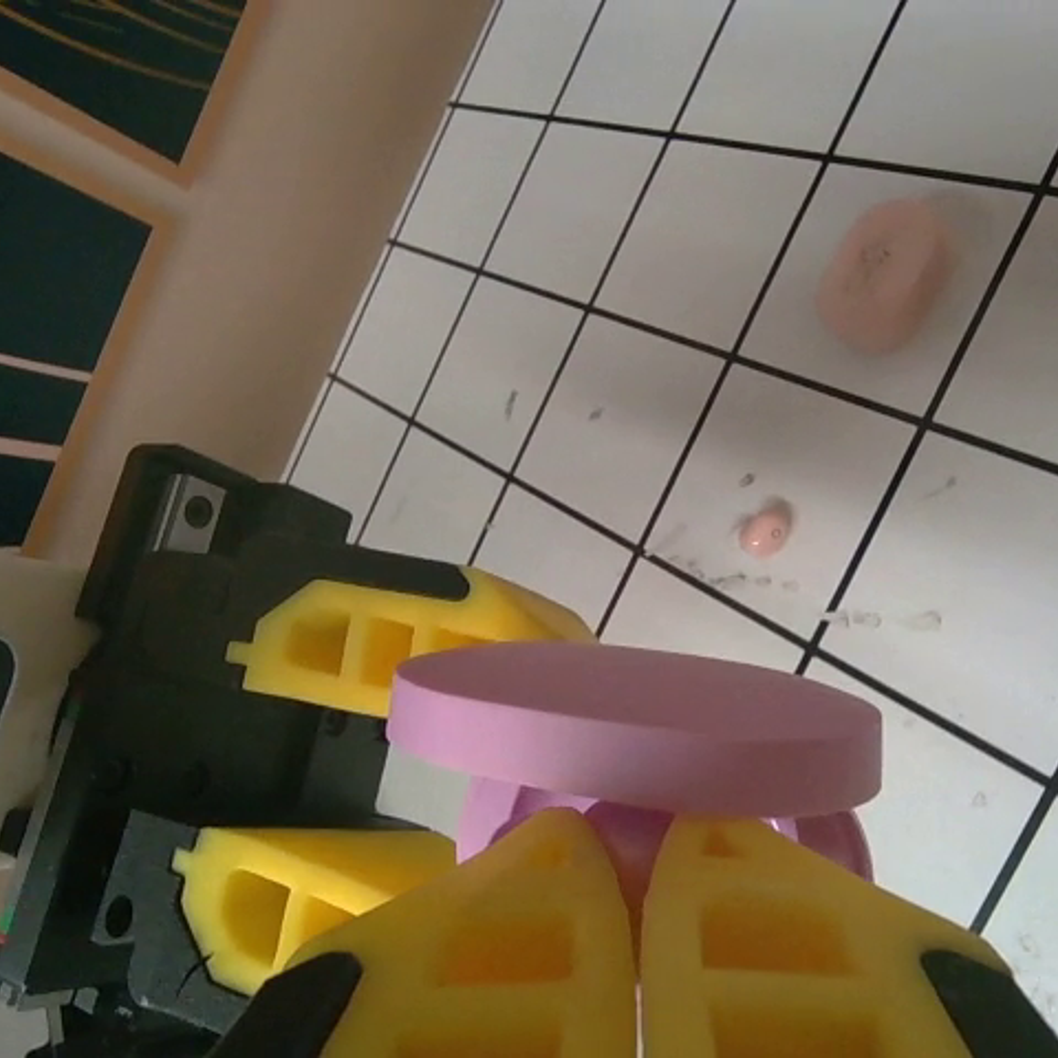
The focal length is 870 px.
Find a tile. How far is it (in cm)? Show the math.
Pixel: (717, 210)
Edges: (663, 327), (744, 153)
Size in pixels = sqrt((744 - 663)**2 + (327 - 153)**2) = 192 px
Actual size ~ 9.3 cm
Depth = focal length * actual size / size in pixels = 870 * 9.3 / 192 = 42.1 cm
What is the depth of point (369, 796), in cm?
18.7
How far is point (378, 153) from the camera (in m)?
0.64
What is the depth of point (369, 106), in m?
0.62
